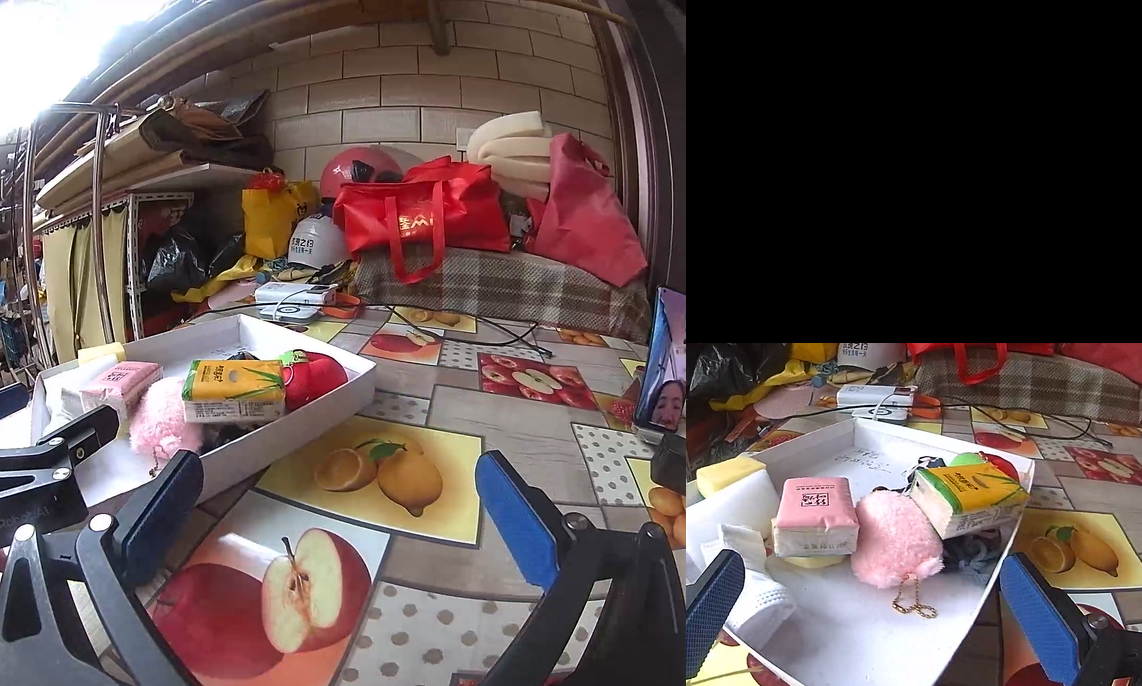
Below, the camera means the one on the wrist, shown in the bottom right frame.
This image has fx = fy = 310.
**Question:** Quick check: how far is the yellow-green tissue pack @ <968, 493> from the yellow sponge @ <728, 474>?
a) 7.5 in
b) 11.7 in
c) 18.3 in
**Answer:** a) 7.5 in

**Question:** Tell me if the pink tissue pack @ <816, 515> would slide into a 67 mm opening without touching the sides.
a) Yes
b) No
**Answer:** a) Yes

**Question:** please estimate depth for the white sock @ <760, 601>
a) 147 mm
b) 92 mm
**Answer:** a) 147 mm

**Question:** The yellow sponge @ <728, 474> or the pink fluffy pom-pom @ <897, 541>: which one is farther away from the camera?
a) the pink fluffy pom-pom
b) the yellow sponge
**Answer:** b) the yellow sponge

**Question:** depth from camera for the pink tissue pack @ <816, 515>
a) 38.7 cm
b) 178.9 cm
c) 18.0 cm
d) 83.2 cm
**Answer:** c) 18.0 cm

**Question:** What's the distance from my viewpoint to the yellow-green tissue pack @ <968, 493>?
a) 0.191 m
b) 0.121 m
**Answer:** a) 0.191 m

